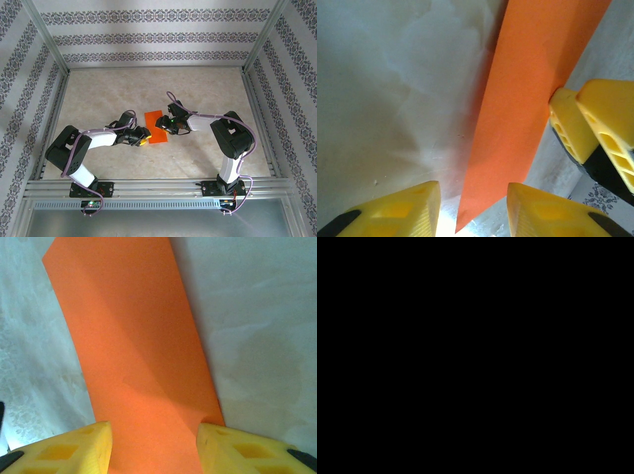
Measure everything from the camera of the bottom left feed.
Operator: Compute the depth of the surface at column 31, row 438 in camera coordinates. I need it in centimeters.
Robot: 33 centimeters
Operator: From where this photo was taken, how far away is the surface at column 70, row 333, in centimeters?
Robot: 14 centimeters
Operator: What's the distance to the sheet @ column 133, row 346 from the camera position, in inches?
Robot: 4 inches
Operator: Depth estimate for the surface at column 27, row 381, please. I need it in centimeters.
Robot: 25 centimeters
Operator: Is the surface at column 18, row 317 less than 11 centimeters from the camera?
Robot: Nope
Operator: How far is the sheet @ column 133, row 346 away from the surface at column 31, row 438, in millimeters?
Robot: 332 millimeters
